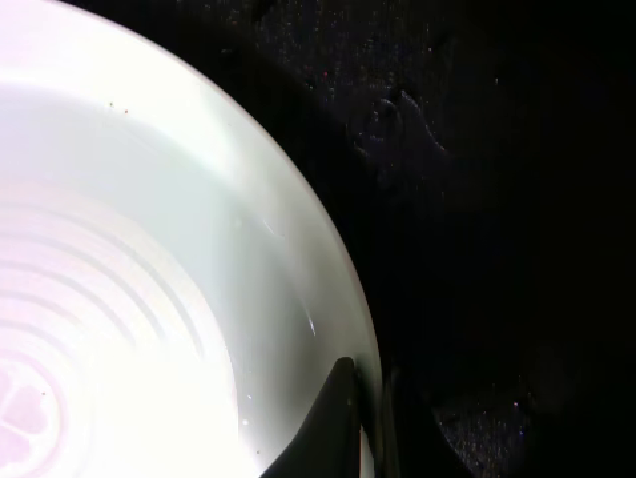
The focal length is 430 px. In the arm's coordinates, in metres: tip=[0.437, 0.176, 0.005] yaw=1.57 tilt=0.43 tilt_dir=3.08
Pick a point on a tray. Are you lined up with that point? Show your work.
Tray: at (583, 200)
Going straight down, the gripper lands at: (364, 378)
Error right in the image ≈ 0.053 m
Error up in the image ≈ 0.045 m
Image right, in the arm's axes = (cos(yaw), sin(yaw)) = (cos(1.57), sin(1.57)) = (0.001, 1.000)
Image up, in the arm's axes = (-sin(yaw), cos(yaw)) = (-1.000, 0.001)
Move = error right × image right + error up × image up = 0.053 × (0.001, 1.000) + 0.045 × (-1.000, 0.001) = (-0.045, 0.053) m
Target = tip + move = (0.437, 0.176) + (-0.045, 0.053) = (0.392, 0.229) m
Distance to move = √((-0.045)² + 0.053²) = 0.070 m
Lined up (within 0.02 m)? 0.070 ≥ 0.02, so no
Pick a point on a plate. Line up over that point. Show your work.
Plate: at (103, 266)
Going straight down, the gripper lands at: (364, 378)
Error right in the image ≈ -0.063 m
Error up in the image ≈ 0.027 m
Image right, in the arm's axes = (cos(yaw), sin(yaw)) = (cos(1.57), sin(1.57)) = (0.001, 1.000)
Image up, in the arm's axes = (-sin(yaw), cos(yaw)) = (-1.000, 0.001)
Move = error right × image right + error up × image up = -0.063 × (0.001, 1.000) + 0.027 × (-1.000, 0.001) = (-0.027, -0.063) m
Target = tip + move = (0.437, 0.176) + (-0.027, -0.063) = (0.410, 0.113) m
Distance to move = √((-0.027)² + (-0.063)²) = 0.069 m
Lined up before the move (within 0.02 m)? 0.069 ≥ 0.02, so no
